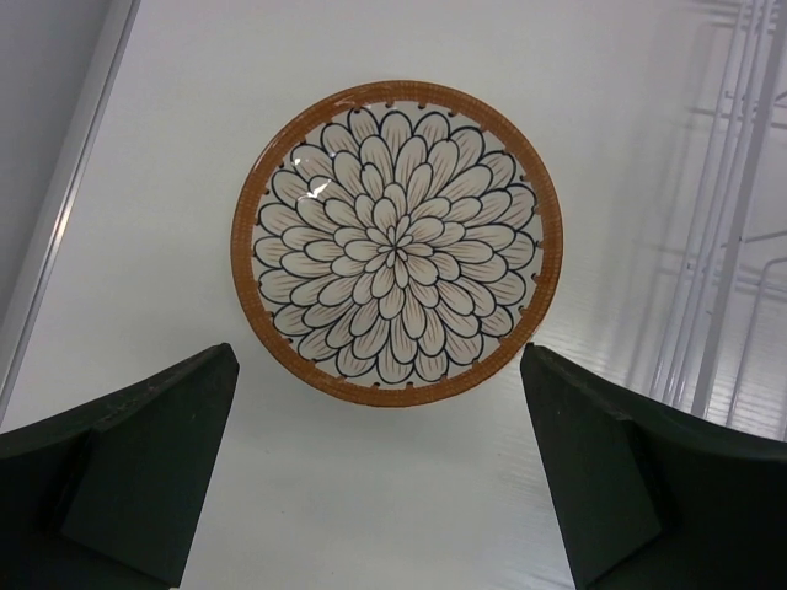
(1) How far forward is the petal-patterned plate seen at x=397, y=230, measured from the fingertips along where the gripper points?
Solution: 15.9 centimetres
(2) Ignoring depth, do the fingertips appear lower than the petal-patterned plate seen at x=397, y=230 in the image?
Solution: yep
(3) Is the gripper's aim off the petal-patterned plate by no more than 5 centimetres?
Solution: nope
